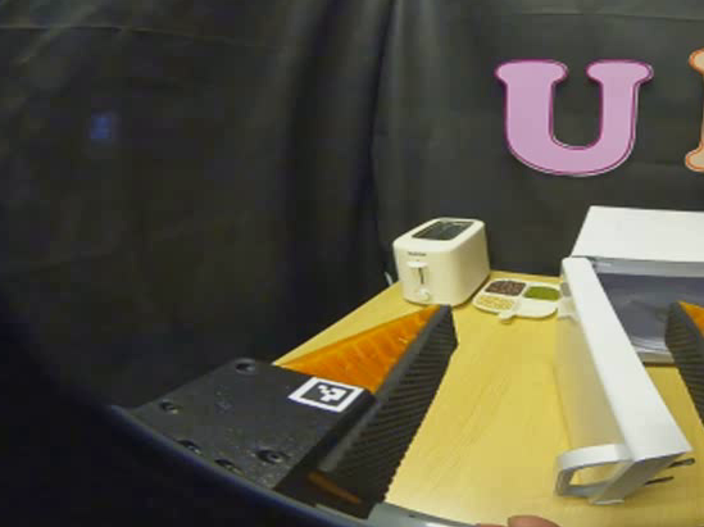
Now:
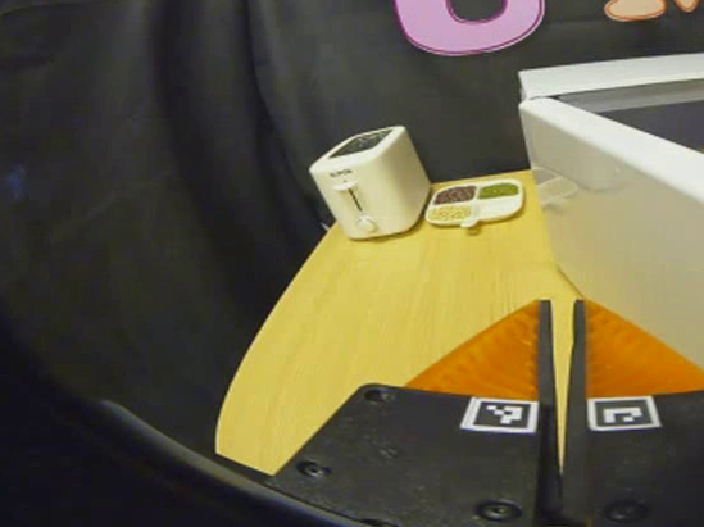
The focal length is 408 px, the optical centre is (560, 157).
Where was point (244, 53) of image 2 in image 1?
[362, 117]
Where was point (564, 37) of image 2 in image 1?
[644, 176]
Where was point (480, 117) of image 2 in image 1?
[550, 228]
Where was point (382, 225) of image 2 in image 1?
[436, 297]
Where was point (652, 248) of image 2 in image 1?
[589, 411]
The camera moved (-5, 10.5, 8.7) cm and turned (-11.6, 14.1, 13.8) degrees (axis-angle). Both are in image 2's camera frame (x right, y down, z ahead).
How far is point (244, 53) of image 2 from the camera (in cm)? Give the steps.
Same point in image 1: (362, 117)
Lens distortion: too large to triangulate
Estimated depth ≈ 58.3 cm
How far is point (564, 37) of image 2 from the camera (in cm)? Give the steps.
Same point in image 1: (644, 176)
Lens distortion: too large to triangulate
Estimated depth ≈ 70.3 cm
